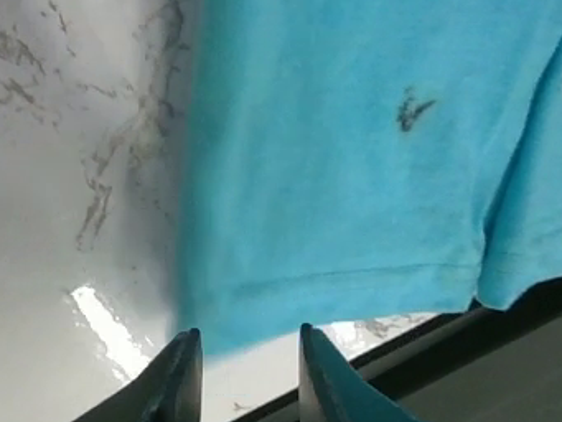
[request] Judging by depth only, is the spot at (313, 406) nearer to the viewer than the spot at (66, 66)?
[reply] Yes.
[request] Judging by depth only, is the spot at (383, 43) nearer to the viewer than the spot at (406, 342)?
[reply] Yes.
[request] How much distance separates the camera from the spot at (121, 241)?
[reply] The depth is 6.2 inches.
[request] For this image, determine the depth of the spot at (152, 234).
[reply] I'd say 6.3 inches.
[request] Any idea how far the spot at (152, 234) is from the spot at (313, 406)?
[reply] roughly 2.8 inches
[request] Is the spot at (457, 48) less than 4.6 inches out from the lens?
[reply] No.
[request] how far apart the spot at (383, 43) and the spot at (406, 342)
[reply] Best guess: 4.5 inches.
